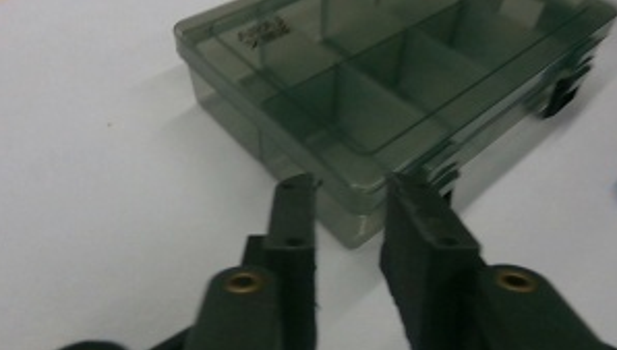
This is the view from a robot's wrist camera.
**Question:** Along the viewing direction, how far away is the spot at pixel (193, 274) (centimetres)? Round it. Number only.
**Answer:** 18

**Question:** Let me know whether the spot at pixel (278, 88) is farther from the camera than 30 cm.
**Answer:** No.

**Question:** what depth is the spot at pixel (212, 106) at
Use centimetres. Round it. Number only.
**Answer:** 23

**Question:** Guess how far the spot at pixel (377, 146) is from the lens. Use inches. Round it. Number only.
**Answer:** 7

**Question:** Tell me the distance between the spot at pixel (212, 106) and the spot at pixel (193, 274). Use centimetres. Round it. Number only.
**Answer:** 9

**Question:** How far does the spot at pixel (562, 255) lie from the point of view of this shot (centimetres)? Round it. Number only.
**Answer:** 19

